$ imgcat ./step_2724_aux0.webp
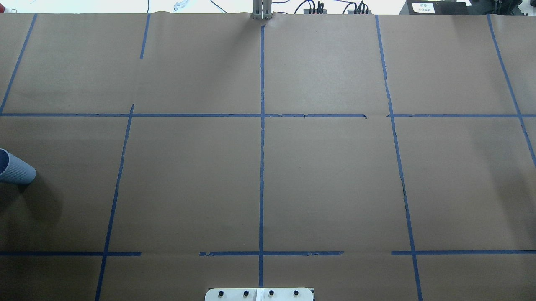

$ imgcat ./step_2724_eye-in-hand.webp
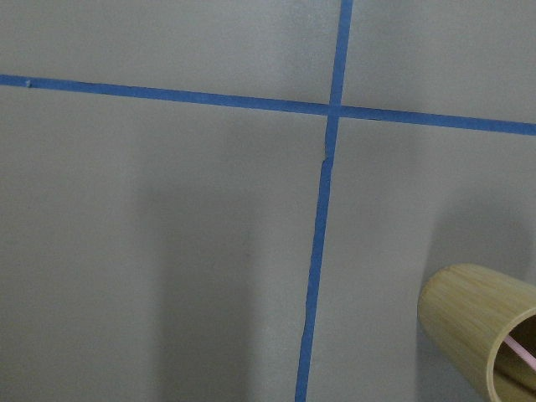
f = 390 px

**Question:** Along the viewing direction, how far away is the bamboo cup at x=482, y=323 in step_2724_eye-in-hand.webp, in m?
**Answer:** 0.238 meters

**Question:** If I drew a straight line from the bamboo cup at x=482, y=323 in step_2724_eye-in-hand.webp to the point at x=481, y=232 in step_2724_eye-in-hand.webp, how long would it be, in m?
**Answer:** 0.125 meters

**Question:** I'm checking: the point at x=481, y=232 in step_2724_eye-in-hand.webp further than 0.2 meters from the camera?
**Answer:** Yes

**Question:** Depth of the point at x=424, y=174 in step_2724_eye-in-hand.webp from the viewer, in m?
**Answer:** 0.342 meters

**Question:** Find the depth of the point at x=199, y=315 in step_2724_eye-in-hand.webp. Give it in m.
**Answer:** 0.359 meters

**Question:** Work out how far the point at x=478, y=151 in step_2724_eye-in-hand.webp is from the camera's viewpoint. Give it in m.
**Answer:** 0.338 meters

